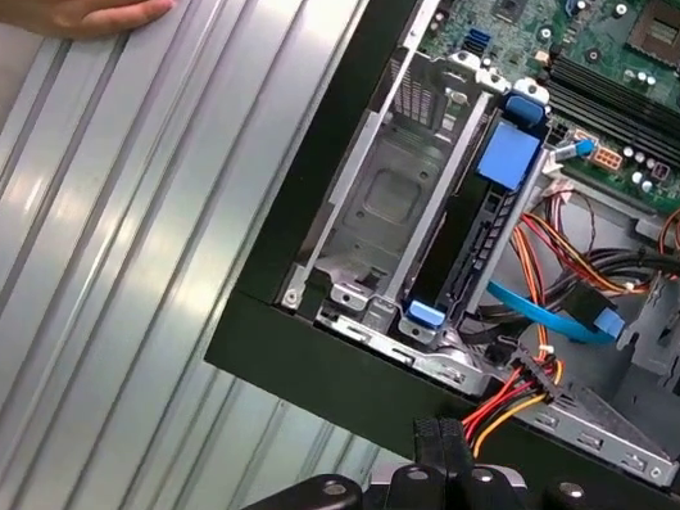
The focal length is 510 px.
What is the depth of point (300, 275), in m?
0.231
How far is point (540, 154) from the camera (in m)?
0.249
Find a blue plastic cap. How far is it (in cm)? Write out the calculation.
Pixel: (425, 315)
Endpoints: (408, 308), (443, 323)
Size in the image = sqrt((443 - 408)**2 + (323 - 308)**2) = 38 px
Real size ~ 1.8 cm
Distance from the camera = focal length * real size / size in the image = 510 * 1.8 / 38 = 24.2 cm
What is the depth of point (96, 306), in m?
0.402
